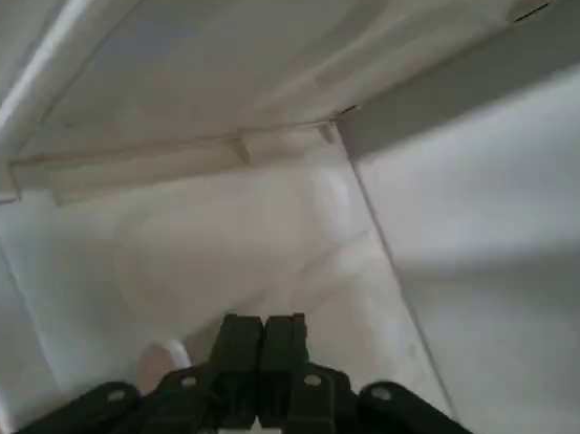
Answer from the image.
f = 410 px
Tell me the distance from the camera to the surface at (450, 280). I need it in inches. Digits only.
Answer: 9.8
What's the as-the-crow-flies distance from the surface at (566, 151) to the surface at (424, 332) in inches? Digits only.
Answer: 5.5
At what distance from the camera does the surface at (380, 113) appear in inches? Digits only.
Answer: 9.8
